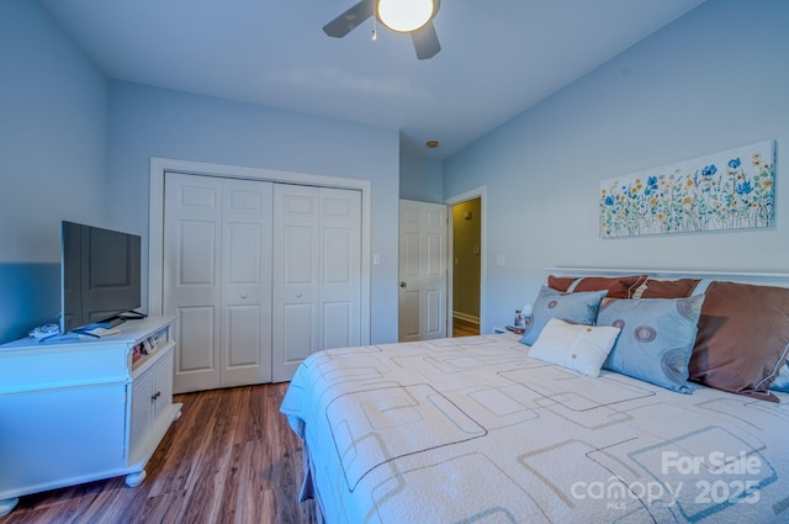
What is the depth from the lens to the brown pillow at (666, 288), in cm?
154.8
